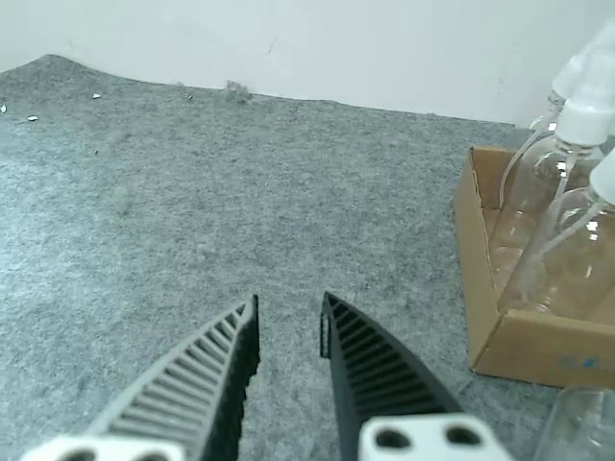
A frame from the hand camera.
Question: How far is the surface at (x=50, y=79) from me, looking through this camera?
Answer: 503mm

Question: Compute the depth of the surface at (x=195, y=41) in camera coordinates.
Answer: 478mm

Question: What distance is the surface at (x=9, y=443) from the camera at?
Answer: 212mm

Question: need distance the surface at (x=166, y=294) to the surface at (x=377, y=76)
Answer: 315mm

Question: Work out how far the surface at (x=304, y=412) is from the surface at (x=125, y=283).
Answer: 147mm

Question: How much deeper does the surface at (x=377, y=76) sit in the image than the surface at (x=166, y=294)?
Answer: 175mm

Question: What's the distance to the surface at (x=304, y=412) from the camera position?
Answer: 223mm

